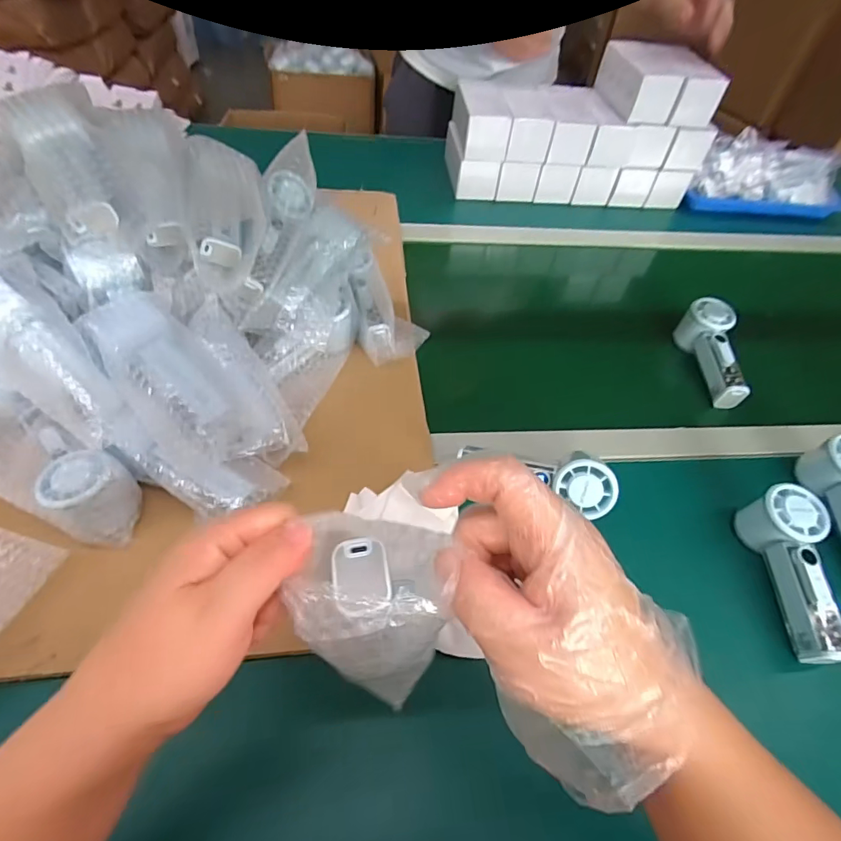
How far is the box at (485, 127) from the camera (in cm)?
84.7
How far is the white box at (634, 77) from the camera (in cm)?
83.4
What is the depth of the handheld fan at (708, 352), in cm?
63.4
